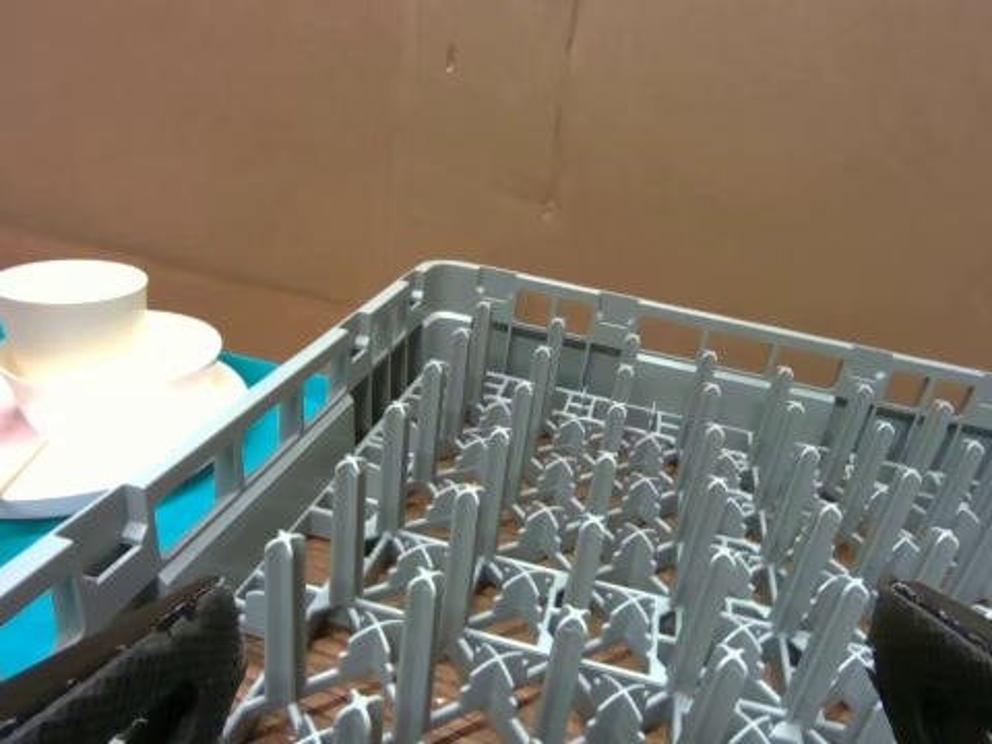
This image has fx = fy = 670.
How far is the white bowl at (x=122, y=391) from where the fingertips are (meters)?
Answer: Around 0.373 meters, I'd say.
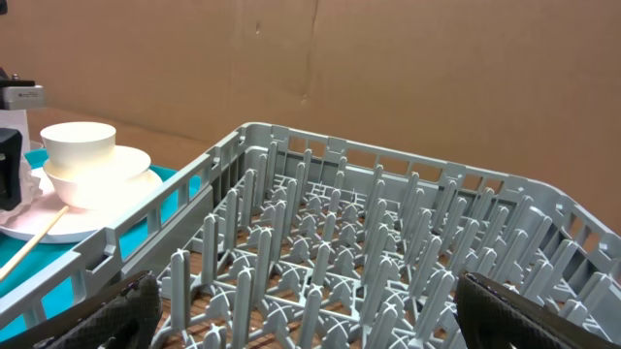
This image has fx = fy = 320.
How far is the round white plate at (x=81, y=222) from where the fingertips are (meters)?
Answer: Around 0.349 meters, I'd say.
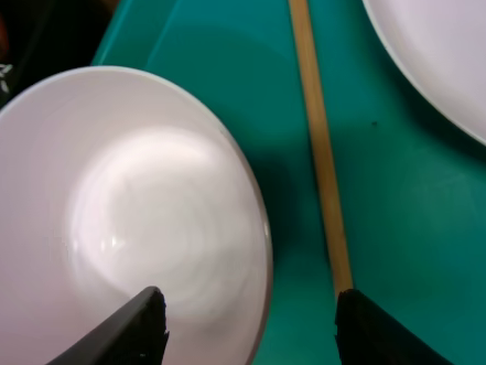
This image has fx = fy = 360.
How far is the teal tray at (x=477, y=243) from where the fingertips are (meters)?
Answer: Around 0.087 meters, I'd say.
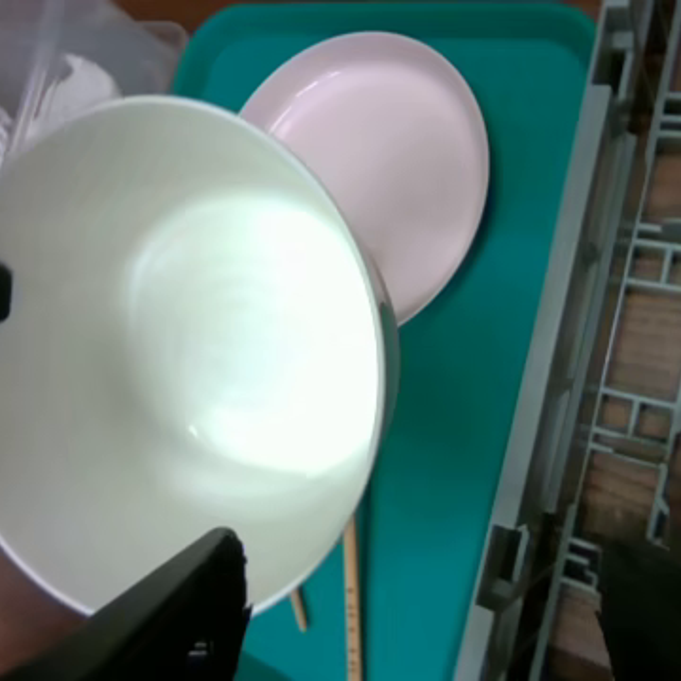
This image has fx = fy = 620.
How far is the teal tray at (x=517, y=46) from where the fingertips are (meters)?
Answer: Around 0.317 meters, I'd say.
